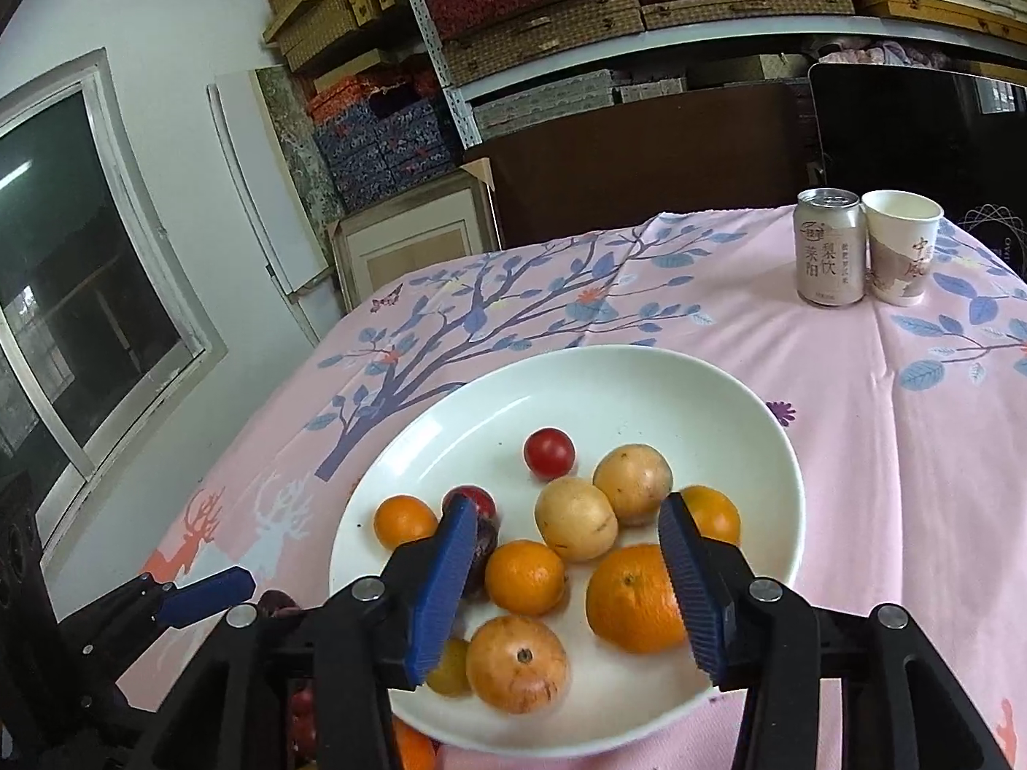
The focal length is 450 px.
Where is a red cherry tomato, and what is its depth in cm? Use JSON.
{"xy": [548, 451], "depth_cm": 25.3}
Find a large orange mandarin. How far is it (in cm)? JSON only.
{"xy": [633, 609], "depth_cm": 15.4}
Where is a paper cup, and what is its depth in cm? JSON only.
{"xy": [901, 221], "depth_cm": 25.2}
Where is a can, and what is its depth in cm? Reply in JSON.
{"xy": [828, 217], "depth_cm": 28.8}
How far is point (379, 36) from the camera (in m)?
1.081
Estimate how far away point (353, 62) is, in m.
1.097
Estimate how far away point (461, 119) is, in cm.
108.3
